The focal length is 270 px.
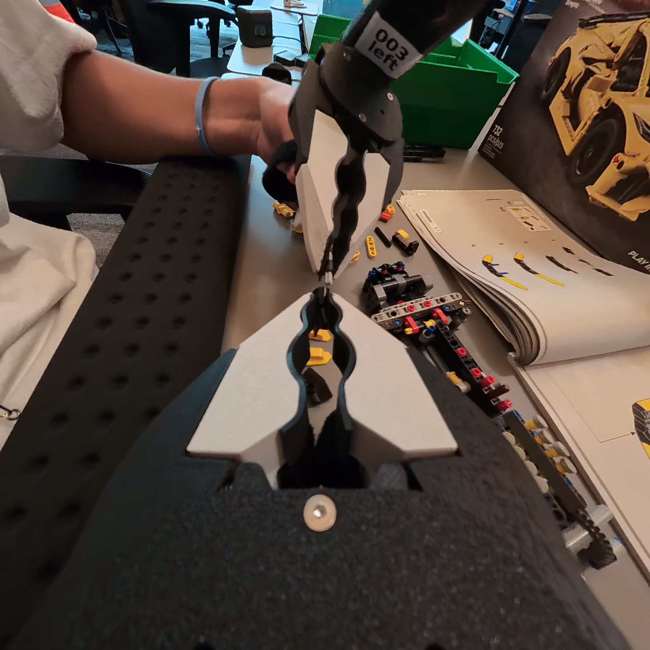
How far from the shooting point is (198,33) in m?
2.95

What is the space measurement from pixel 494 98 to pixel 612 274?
1.041 ft

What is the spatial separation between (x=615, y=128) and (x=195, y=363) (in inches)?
19.47

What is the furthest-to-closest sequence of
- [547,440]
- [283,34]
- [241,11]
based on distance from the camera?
[283,34]
[241,11]
[547,440]

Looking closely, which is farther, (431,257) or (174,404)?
(431,257)

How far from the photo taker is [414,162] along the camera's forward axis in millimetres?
423

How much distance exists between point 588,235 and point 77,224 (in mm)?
1342

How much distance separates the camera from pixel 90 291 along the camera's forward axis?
198 millimetres

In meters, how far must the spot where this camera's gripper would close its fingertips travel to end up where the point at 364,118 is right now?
0.14

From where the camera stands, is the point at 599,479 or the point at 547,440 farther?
the point at 599,479

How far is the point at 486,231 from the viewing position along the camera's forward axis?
336 millimetres

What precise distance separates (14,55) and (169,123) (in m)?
0.11

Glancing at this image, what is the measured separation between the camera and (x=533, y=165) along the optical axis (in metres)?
0.39

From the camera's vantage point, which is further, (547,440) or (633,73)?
(633,73)

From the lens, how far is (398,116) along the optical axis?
20.7cm

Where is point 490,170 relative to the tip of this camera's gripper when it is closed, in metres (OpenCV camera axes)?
(0.267, -0.232, 0.286)

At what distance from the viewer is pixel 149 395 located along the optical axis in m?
0.16

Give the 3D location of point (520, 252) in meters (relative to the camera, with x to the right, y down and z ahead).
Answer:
(0.224, -0.084, 0.312)

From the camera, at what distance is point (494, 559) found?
0.144ft

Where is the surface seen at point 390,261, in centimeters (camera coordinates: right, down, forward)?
(6.9, -6.6, 28.7)

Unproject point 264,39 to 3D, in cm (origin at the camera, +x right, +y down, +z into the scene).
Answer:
(-14.7, -69.1, 65.9)

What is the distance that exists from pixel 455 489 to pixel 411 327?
160 mm

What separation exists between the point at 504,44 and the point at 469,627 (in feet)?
10.25

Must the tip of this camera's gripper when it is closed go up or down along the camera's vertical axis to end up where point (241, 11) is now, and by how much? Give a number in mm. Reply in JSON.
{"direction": "up", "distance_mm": 686}

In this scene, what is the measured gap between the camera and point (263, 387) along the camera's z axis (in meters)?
0.08

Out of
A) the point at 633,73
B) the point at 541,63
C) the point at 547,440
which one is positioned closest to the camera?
the point at 547,440

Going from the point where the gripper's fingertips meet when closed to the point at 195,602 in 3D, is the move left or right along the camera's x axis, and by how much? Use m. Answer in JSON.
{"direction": "left", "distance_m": 0.018}
